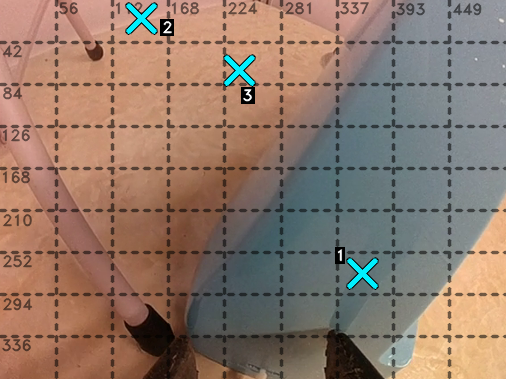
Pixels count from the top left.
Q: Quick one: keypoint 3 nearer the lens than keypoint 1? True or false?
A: False
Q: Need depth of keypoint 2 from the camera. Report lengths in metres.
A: Keypoint 2 sits 0.474 metres from the camera.
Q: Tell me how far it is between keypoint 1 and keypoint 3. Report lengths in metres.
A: Keypoint 1 and keypoint 3 sit about 0.322 metres from each other.
